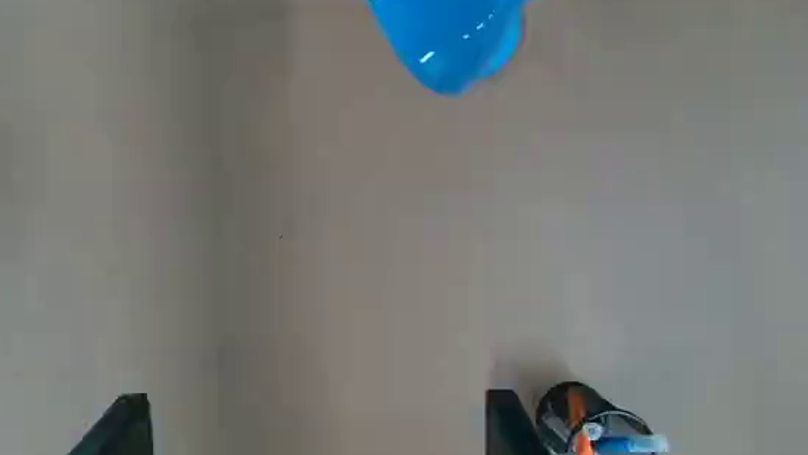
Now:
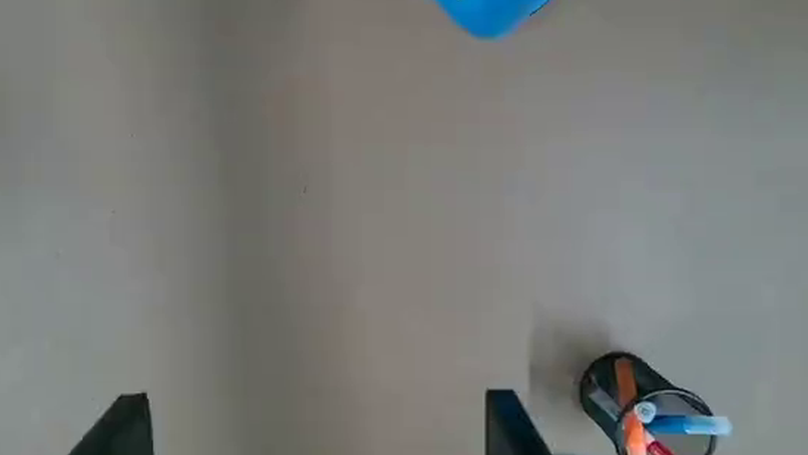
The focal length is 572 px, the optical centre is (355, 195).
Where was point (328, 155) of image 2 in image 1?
[307, 197]
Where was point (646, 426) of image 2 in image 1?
[594, 444]
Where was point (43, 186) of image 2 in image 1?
[39, 221]
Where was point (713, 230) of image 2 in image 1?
[649, 269]
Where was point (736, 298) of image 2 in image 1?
[672, 331]
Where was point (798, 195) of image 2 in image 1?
[719, 238]
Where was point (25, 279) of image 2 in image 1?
[15, 310]
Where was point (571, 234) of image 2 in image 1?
[525, 272]
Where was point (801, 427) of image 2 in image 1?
[733, 451]
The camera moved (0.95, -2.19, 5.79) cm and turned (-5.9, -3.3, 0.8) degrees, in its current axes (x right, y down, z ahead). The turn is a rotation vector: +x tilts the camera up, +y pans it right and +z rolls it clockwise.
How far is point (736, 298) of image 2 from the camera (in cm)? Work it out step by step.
In image 1: (672, 331)
Lens distortion: small
With the camera's turn undone = (672, 331) rotated by (5.9, 3.3, -0.8) degrees = (711, 269)
Parallax in y = 269 - 298 = -29 px
Pixels from centre = 269 - 195 = 74 px
Depth = (focal length · move down - pixels from centre · move ahead) / parallax = (572 · (-2.19) - 74 · 5.79) / (-29) = (-1252.68 - 428.46) / (-29) = -1681.14 / (-29) = 58.0 cm
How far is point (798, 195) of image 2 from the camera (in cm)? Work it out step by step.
In image 1: (719, 238)
Lens distortion: small
With the camera's turn undone = (719, 238) rotated by (5.9, 3.3, -0.8) degrees = (766, 174)
Parallax in x = 766 - 798 = -32 px
Pixels from centre = 766 - 355 = 411 px
Depth = (focal length · move right - pixels from centre · move ahead) / parallax = (572 · 0.95 - 411 · 5.79) / (-32) = (543.4 - 2379.69) / (-32) = -1836.29 / (-32) = 57.4 cm
